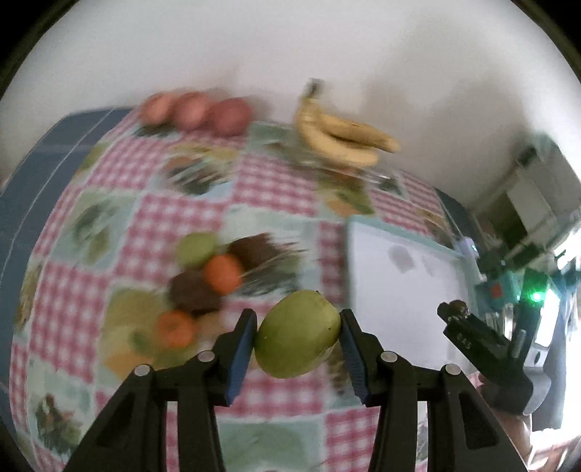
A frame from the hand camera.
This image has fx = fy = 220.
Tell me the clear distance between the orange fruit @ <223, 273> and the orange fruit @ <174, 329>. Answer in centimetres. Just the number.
3.6
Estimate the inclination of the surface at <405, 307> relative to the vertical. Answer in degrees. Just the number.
89
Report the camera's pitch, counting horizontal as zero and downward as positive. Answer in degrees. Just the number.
52
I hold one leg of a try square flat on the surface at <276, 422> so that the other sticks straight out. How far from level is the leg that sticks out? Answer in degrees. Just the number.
90
